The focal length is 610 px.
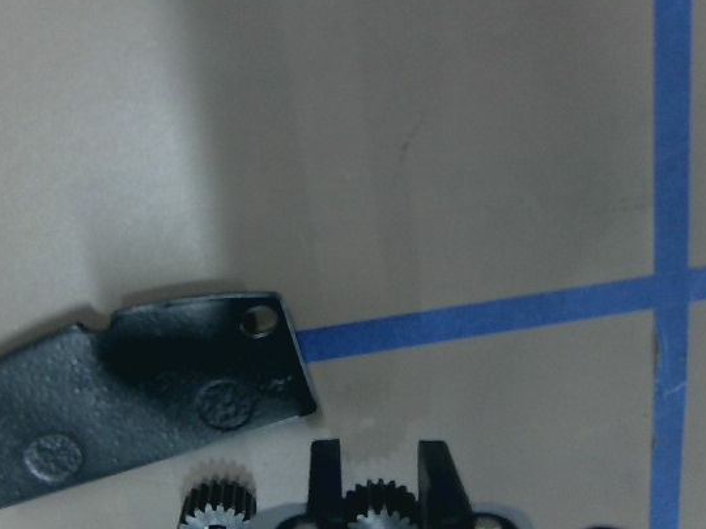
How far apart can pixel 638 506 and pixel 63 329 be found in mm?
177

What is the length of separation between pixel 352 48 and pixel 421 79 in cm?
1.8

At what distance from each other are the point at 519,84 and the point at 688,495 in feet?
0.46

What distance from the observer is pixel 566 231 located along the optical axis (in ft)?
0.54

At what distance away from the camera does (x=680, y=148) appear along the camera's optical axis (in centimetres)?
16.2

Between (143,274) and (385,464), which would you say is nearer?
(143,274)

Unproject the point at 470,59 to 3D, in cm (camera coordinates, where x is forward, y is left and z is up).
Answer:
(14.9, -2.8, 5.0)

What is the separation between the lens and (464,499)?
127 millimetres

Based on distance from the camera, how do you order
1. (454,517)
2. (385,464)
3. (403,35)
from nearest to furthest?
(454,517) < (403,35) < (385,464)

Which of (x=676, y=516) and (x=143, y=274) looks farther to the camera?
(x=676, y=516)

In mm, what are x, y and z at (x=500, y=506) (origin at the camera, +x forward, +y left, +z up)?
(186, -44, -73)

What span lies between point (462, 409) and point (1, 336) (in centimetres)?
12.5

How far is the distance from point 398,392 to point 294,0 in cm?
10.5

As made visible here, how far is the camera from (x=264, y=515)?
0.558 feet

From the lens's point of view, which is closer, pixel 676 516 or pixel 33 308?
pixel 33 308

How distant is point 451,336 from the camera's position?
6.62 inches

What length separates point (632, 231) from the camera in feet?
0.55

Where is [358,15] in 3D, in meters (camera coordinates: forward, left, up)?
(0.142, -0.001, 0.059)

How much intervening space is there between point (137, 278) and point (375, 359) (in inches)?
2.62

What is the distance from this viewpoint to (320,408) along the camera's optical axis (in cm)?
16.9

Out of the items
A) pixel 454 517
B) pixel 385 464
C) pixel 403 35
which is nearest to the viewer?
pixel 454 517

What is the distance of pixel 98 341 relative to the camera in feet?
0.48

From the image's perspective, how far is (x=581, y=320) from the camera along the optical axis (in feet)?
0.56
